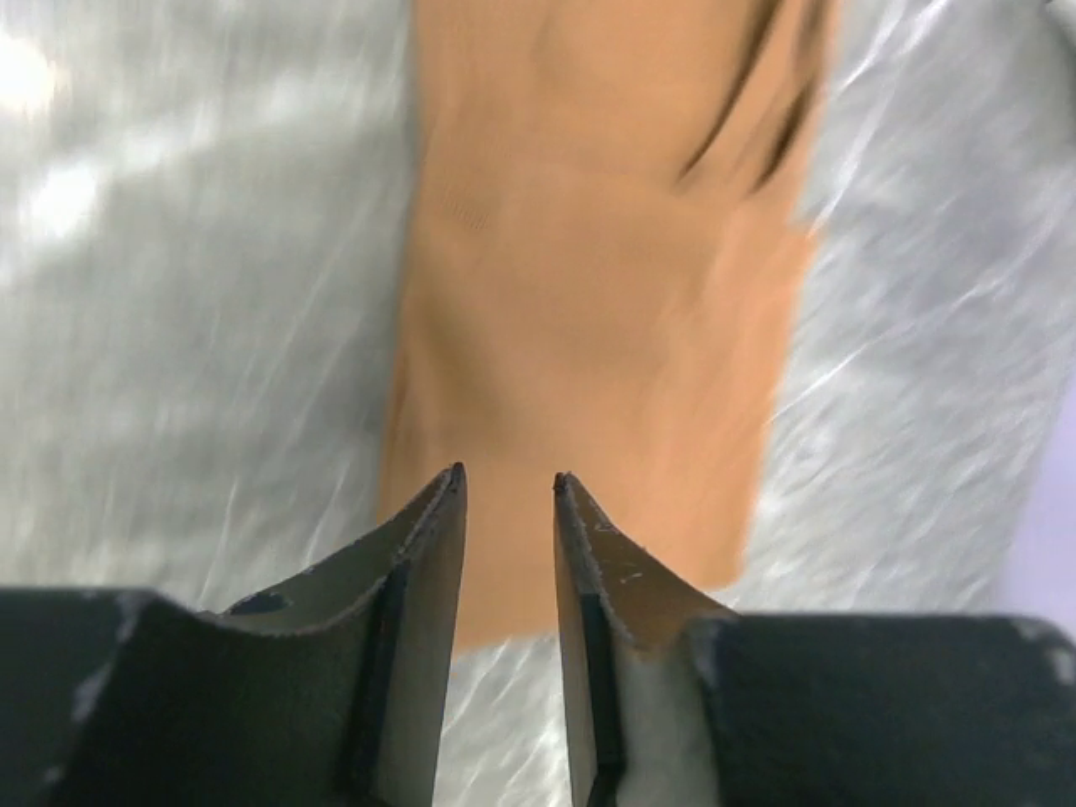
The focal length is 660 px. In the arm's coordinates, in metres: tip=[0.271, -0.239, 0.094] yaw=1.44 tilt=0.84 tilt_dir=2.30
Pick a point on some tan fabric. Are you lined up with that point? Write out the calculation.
Tan fabric: pixel (611, 256)
Spot straight below the gripper: (367, 401)
Offset right in the image ≈ 0.099 m
Offset up in the image ≈ 0.044 m
Image right, in the arm's axes = (cos(yaw), sin(yaw)) = (cos(1.44), sin(1.44)) = (0.130, 0.991)
Image up, in the arm's axes = (-sin(yaw), cos(yaw)) = (-0.991, 0.130)
Move = offset right · image right + offset up · image up = 0.099 · (0.130, 0.991) + 0.044 · (-0.991, 0.130) = (-0.031, 0.104) m
Goal = tip + move = (0.271, -0.239) + (-0.031, 0.104) = (0.240, -0.135) m
Length of the move = √((-0.031)² + 0.104²) = 0.109 m
Lined up (within 0.02 m)? 0.109 ≥ 0.02, so no
